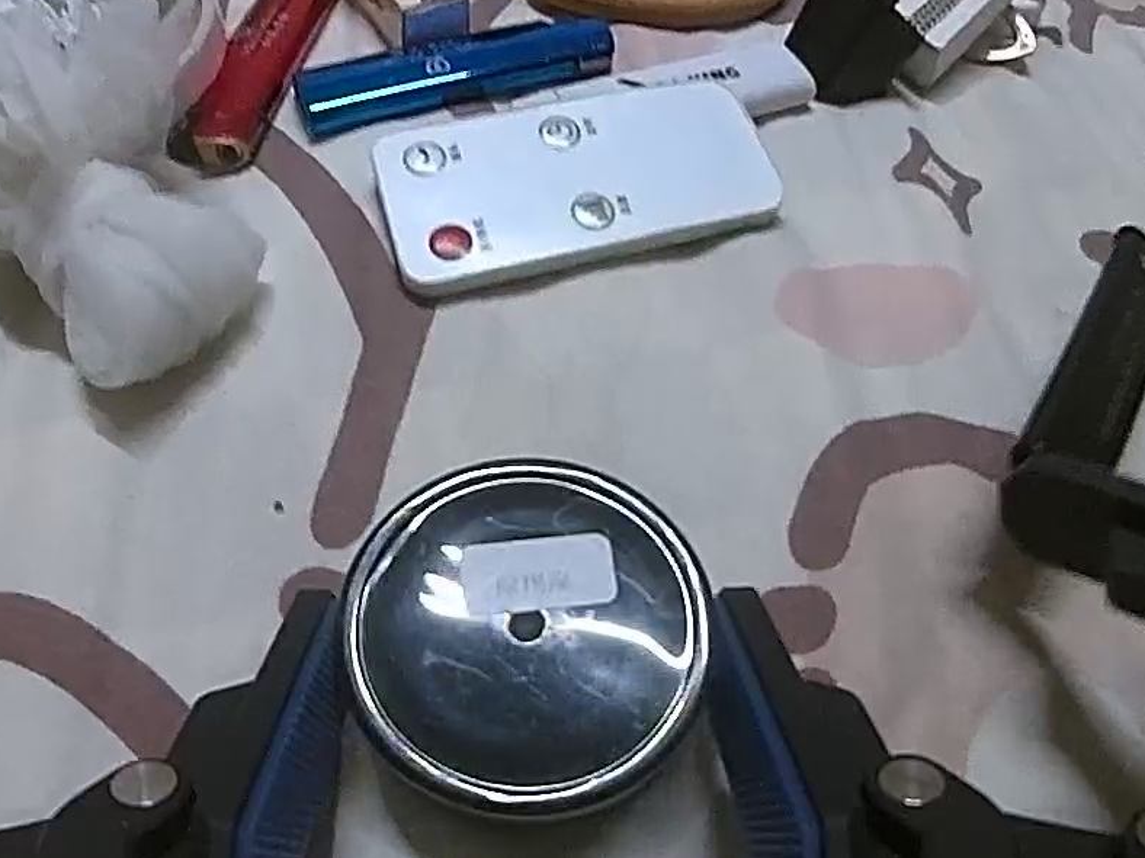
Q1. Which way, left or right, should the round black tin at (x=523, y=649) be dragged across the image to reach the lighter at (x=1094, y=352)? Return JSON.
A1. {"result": "right"}

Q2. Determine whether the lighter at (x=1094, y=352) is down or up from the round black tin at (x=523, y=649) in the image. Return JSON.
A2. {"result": "up"}

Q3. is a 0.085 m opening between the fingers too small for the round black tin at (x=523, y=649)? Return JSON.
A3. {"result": false}

